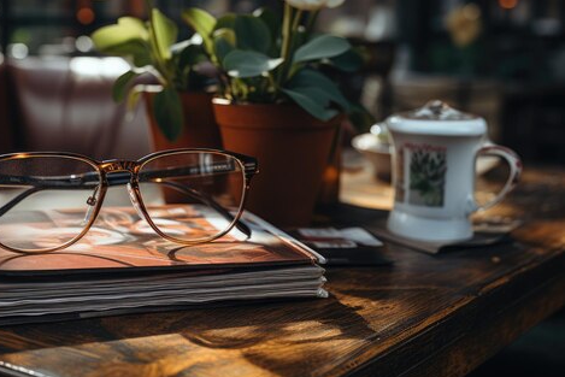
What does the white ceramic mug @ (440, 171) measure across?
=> Around 10.8cm across.
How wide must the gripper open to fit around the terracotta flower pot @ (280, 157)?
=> Looks like 10.2cm.
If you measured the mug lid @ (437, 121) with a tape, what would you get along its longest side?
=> Best guess, 7.9cm.
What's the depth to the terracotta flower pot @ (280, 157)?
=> Roughly 110.3cm.
